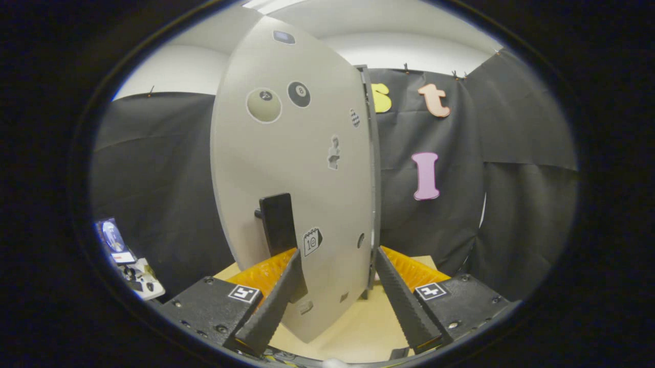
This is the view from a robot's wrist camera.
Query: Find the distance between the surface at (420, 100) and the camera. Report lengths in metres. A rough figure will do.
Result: Close to 0.81 m.
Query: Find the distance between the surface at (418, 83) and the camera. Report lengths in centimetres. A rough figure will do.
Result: About 79 cm from the camera.
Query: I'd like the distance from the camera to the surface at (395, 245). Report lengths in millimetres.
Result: Maybe 1042 mm.
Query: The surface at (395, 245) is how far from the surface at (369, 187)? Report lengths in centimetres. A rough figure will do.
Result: They're about 83 cm apart.
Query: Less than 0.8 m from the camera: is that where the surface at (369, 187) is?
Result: yes
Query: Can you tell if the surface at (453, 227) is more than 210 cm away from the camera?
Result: no
